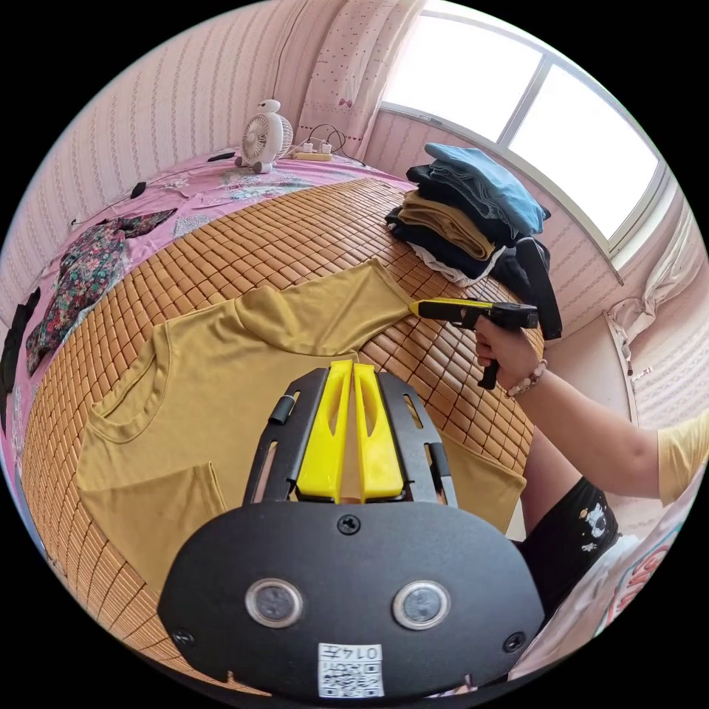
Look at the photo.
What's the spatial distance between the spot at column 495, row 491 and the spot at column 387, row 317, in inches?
12.4 inches
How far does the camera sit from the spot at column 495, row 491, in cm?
23.0 centimetres
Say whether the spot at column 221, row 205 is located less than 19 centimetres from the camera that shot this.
no
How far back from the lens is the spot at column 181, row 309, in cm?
24.5 centimetres
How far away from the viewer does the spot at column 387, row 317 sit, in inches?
12.5 inches
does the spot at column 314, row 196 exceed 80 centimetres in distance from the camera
no
